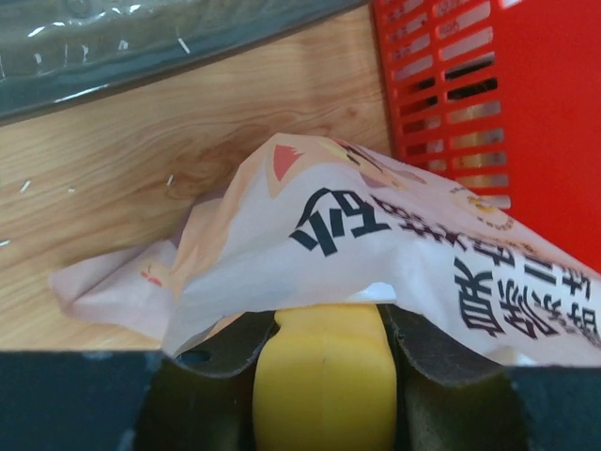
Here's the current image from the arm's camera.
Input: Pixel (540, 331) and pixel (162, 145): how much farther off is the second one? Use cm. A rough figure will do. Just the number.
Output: 12
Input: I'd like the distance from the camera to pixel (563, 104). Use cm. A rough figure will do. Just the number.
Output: 21
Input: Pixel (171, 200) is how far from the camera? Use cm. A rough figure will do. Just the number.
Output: 25
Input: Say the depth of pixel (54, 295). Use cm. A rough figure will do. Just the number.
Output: 22
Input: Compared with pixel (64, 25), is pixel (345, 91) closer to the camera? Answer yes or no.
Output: no
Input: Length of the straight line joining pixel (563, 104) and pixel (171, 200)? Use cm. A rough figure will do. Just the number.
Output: 23
